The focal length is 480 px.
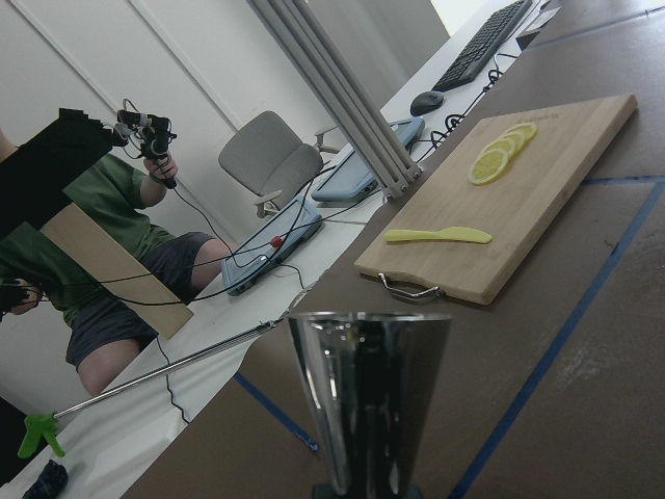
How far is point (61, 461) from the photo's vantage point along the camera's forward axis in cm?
107.0

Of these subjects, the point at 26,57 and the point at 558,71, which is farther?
the point at 26,57

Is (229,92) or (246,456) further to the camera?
(229,92)

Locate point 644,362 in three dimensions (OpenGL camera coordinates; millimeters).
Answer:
(223, -79, -344)

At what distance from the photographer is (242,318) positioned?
1.050 m

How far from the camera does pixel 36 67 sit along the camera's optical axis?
211.8 centimetres

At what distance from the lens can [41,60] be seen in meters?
2.123

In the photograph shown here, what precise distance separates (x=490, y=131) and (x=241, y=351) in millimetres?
598

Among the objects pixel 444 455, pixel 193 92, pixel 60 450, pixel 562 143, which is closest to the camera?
pixel 444 455

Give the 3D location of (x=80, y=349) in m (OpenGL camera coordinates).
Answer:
(-0.727, -0.281, -1.389)

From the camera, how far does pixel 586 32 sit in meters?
0.813

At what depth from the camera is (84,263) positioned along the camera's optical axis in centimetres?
112.5

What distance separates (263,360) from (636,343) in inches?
17.70

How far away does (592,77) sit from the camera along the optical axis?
69.0 centimetres

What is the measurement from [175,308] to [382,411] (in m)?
1.184

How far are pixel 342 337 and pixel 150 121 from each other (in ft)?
4.027

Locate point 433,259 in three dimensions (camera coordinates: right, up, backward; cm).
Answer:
(11.8, -0.8, -56.6)

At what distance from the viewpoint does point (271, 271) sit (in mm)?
1145

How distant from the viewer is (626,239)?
436 millimetres

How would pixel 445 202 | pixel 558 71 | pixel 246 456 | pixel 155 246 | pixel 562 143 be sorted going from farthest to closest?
pixel 155 246 → pixel 558 71 → pixel 445 202 → pixel 562 143 → pixel 246 456

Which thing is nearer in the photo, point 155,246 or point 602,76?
point 602,76

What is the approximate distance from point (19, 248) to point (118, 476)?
88.3cm

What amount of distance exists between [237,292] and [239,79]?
1.802 metres
